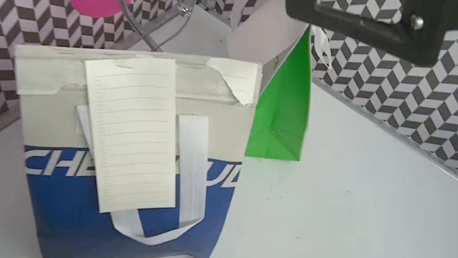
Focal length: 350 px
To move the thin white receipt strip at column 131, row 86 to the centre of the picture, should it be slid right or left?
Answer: right
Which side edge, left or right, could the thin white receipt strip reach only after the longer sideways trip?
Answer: right
